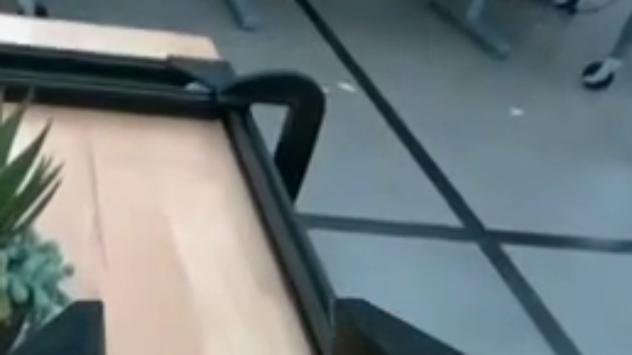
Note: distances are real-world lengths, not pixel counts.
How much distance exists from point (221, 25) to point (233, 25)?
58mm

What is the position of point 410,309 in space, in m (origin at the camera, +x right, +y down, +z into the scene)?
(0.210, 0.314, 1.968)

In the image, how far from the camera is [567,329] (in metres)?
2.066

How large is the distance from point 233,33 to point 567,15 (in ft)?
6.604

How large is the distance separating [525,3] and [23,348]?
15.284ft

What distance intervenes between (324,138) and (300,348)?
217.0 cm

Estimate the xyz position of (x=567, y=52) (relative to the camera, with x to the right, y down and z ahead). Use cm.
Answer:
(110.0, -56.6, 394.2)

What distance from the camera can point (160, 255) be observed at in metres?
0.500

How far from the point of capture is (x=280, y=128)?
75.0 centimetres

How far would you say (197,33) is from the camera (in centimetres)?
314.1

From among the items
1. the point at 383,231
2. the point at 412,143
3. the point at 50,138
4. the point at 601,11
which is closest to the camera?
the point at 50,138

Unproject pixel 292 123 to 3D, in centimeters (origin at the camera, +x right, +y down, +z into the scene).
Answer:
(-2.3, -4.6, 69.9)

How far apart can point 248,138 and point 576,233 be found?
2043mm

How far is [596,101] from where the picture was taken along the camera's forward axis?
3498 mm

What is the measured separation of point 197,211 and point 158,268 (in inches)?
2.84

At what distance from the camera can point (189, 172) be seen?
59.5 centimetres

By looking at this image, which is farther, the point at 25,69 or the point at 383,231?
the point at 383,231

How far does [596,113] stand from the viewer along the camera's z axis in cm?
336.5

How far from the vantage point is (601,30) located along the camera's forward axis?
435.4 centimetres

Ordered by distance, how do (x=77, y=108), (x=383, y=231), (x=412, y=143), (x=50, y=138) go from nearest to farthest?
(x=50, y=138) → (x=77, y=108) → (x=383, y=231) → (x=412, y=143)

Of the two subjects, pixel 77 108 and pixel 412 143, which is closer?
pixel 77 108

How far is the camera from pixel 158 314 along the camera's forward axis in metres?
0.453

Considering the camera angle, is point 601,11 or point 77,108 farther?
point 601,11
